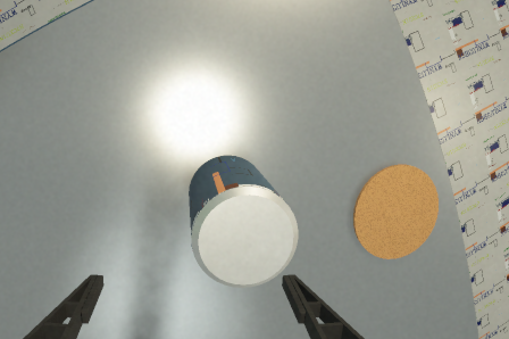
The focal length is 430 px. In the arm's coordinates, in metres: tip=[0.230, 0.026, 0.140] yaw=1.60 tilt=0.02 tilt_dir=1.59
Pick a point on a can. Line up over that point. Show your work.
Can: at (239, 223)
Spot straight below the gripper: (187, 177)
Gap right in the picture ≈ 0.029 m
Gap up in the picture ≈ -0.002 m
Picture right, in the arm's axes = (cos(yaw), sin(yaw)) = (cos(1.60), sin(1.60)) = (-0.029, 1.000)
Picture up, in the arm's axes = (-sin(yaw), cos(yaw)) = (-1.000, -0.029)
Move = gap right × picture right + gap up × picture up = 0.029 × (-0.029, 1.000) + (-0.002) × (-1.000, -0.029) = (0.001, 0.029) m
Goal = tip + move = (0.230, 0.026) + (0.001, 0.029) = (0.231, 0.055) m
Distance to move = √(0.001² + 0.029²) = 0.029 m
Lined up already (within 0.02 m)? 0.029 ≥ 0.02, so no
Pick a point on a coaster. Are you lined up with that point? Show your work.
Coaster: at (395, 212)
Spot straight below the gripper: (187, 177)
Gap right in the picture ≈ 0.197 m
Gap up in the picture ≈ -0.034 m
Picture right, in the arm's axes = (cos(yaw), sin(yaw)) = (cos(1.60), sin(1.60)) = (-0.029, 1.000)
Picture up, in the arm's axes = (-sin(yaw), cos(yaw)) = (-1.000, -0.029)
Move = gap right × picture right + gap up × picture up = 0.197 × (-0.029, 1.000) + (-0.034) × (-1.000, -0.029) = (0.028, 0.198) m
Goal = tip + move = (0.230, 0.026) + (0.028, 0.198) = (0.258, 0.224) m
Distance to move = √(0.028² + 0.198²) = 0.200 m
Lined up (within 0.02 m)? 0.200 ≥ 0.02, so no
